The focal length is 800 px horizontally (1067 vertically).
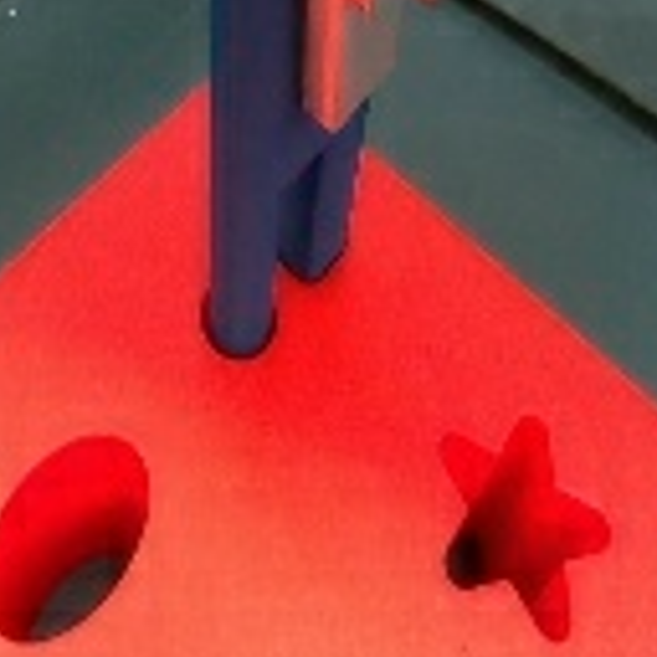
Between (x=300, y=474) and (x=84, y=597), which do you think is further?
(x=84, y=597)

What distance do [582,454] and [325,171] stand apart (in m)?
0.075

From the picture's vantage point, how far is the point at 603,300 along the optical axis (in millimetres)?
276

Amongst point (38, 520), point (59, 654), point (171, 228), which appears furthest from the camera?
point (171, 228)

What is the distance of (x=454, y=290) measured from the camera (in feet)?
0.668

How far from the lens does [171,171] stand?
0.205 meters

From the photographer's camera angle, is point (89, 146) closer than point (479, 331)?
No

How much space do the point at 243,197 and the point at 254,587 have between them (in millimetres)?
58

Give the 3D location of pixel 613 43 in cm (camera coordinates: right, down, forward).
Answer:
(11.0, -8.3, 31.3)

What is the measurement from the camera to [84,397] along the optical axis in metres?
0.173

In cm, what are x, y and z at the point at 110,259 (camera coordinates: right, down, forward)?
(-5.3, -1.3, 19.0)

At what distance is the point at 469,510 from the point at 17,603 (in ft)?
0.347

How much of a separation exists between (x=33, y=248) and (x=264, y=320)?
0.193 feet

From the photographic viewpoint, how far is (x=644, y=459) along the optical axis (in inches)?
7.55

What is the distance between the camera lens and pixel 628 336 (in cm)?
27.2

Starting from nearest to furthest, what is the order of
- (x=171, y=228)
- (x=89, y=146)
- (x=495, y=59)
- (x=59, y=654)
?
(x=59, y=654) < (x=171, y=228) < (x=89, y=146) < (x=495, y=59)

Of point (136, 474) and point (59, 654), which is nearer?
point (59, 654)

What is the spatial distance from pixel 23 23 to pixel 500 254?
0.613 ft

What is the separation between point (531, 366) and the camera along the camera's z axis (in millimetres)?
197

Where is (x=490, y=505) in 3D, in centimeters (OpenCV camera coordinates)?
(3.9, 3.2, 20.5)

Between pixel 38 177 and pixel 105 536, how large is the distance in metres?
0.108

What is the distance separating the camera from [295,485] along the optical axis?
17.4 cm

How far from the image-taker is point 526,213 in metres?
0.288
